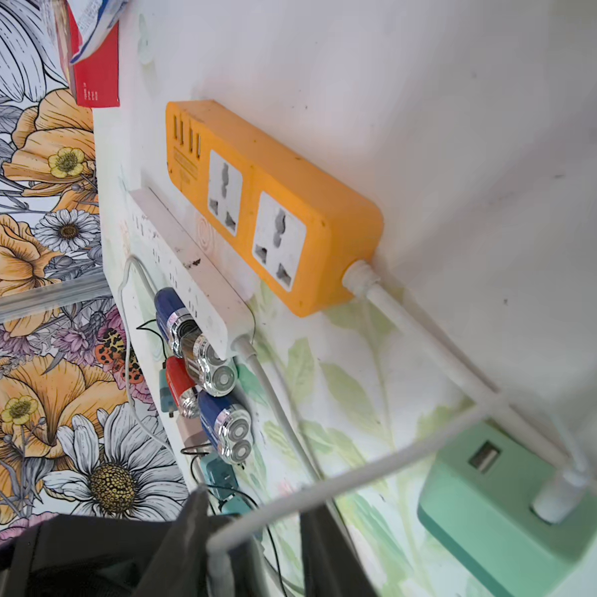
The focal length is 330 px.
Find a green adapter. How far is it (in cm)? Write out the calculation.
Location: (487, 477)
Edges: (467, 568), (540, 459)
Apparent size = √((540 - 467)² + (568 - 459)²) = 131 px
True size ≈ 4.7 cm
Depth = focal length × true size / apparent size = 330 × 4.7 / 131 = 11.8 cm
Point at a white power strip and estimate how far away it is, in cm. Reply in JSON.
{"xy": [218, 309], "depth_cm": 25.3}
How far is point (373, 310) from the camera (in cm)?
15.9
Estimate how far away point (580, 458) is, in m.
0.105
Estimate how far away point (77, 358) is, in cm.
78.4
